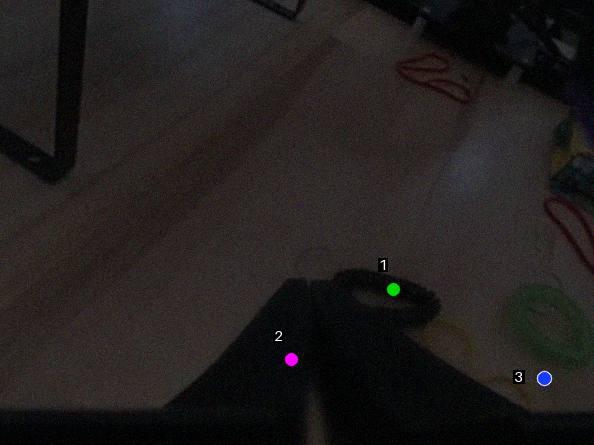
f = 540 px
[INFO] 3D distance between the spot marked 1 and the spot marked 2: 23.2 centimetres.
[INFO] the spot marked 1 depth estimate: 29.7 centimetres.
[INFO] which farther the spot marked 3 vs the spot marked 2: The spot marked 3.
